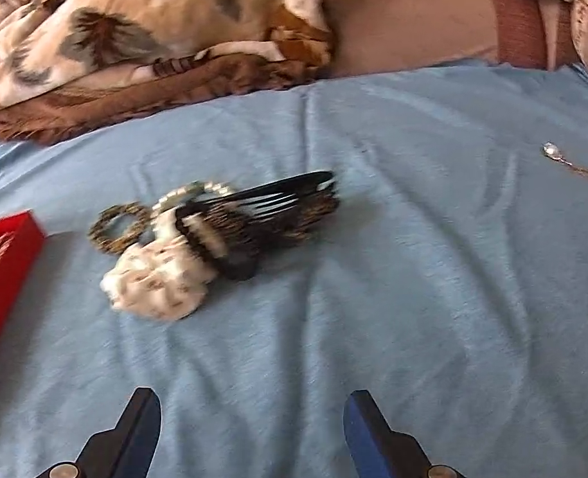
Given the spot at pixel (x=274, y=384) and the spot at pixel (x=87, y=169), return the one farther from the camera. The spot at pixel (x=87, y=169)
Given the spot at pixel (x=457, y=324) and the spot at pixel (x=278, y=239), return the one farther from the camera. The spot at pixel (x=278, y=239)
Given the spot at pixel (x=336, y=361) and the spot at pixel (x=306, y=442), return the one farther from the camera. The spot at pixel (x=336, y=361)
